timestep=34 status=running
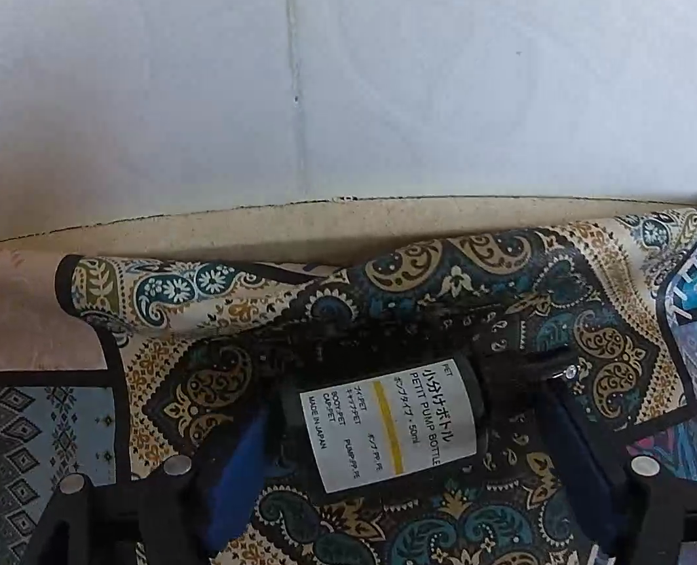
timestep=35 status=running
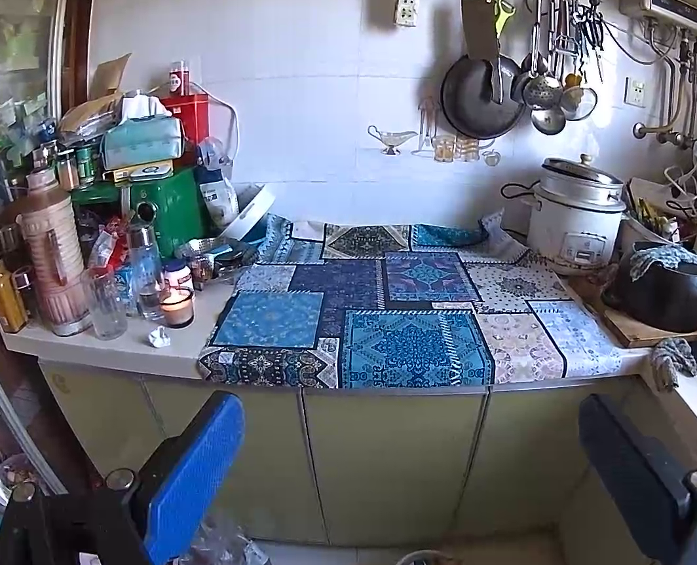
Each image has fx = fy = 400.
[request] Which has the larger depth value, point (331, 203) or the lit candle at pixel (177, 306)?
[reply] point (331, 203)
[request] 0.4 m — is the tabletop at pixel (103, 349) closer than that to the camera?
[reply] no
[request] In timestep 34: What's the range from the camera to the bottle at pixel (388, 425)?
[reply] 0.092 m
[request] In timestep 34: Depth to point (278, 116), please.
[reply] 0.116 m
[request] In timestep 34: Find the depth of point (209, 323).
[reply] 0.134 m
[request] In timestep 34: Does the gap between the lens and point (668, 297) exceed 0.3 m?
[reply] no
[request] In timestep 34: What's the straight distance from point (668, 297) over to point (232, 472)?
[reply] 0.179 m
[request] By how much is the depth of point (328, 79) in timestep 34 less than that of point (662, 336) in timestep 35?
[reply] 0.497 m
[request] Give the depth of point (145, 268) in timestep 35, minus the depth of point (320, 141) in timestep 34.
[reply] 0.615 m
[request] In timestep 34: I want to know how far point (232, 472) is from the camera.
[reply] 0.077 m
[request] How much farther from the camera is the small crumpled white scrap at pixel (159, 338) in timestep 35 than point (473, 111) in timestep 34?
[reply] 0.547 m
